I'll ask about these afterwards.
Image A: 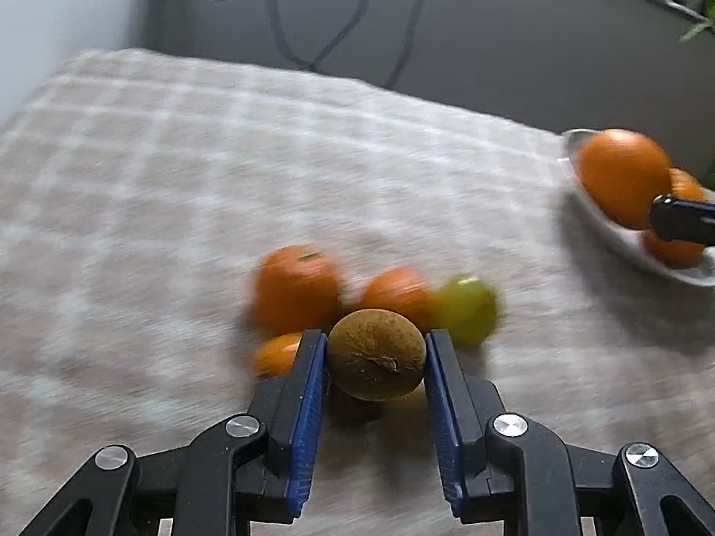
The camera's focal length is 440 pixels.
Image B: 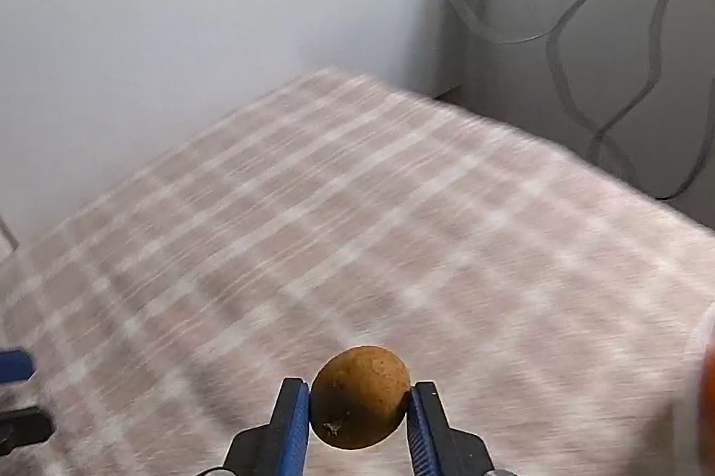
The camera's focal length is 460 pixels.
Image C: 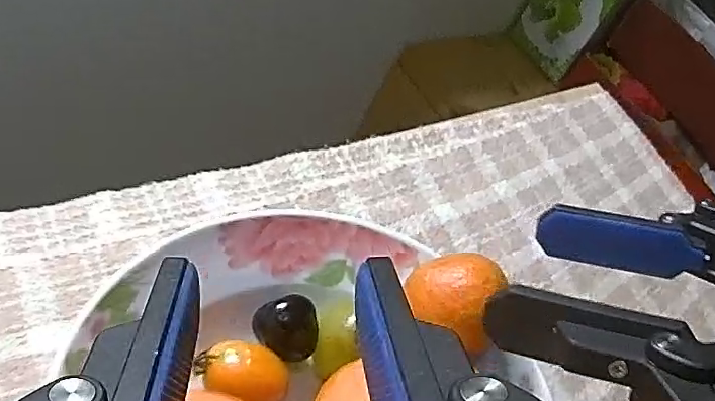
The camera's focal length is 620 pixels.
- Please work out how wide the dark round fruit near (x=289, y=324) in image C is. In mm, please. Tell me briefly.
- Somewhere near 22 millimetres.
